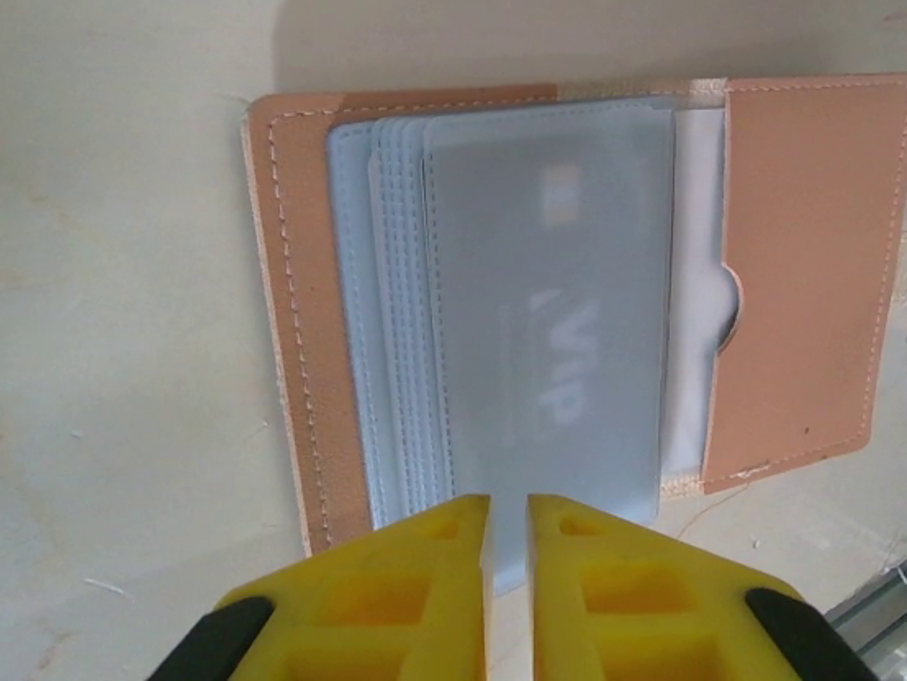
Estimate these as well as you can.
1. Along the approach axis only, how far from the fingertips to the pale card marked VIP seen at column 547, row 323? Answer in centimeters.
Still 3.5 cm.
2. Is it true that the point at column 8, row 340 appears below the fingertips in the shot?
No.
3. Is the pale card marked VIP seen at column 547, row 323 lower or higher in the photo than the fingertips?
The pale card marked VIP seen at column 547, row 323 is higher in the photo.
